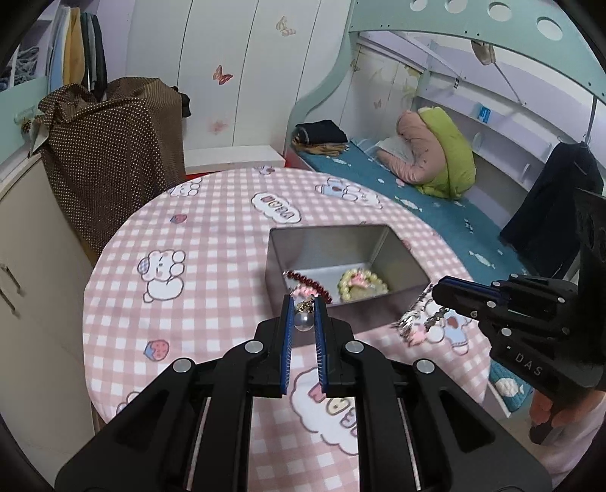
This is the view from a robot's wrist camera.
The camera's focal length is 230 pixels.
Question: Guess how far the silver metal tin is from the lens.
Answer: 24.7cm

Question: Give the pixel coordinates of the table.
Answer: <212, 235>

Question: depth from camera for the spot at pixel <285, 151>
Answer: 156.2cm

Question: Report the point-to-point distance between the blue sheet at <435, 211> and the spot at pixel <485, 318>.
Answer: 125.2cm

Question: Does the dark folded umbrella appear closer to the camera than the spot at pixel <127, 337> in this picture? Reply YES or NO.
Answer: Not in frame

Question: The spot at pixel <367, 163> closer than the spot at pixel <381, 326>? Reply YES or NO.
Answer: NO

